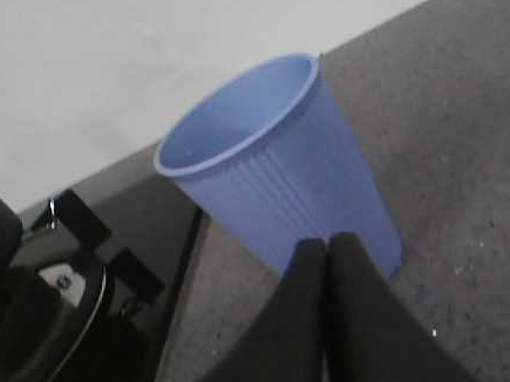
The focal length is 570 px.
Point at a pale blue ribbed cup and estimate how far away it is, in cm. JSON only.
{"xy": [266, 155], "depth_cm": 21.9}
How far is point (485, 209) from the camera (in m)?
0.282
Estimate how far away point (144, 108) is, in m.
0.614
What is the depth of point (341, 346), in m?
0.081
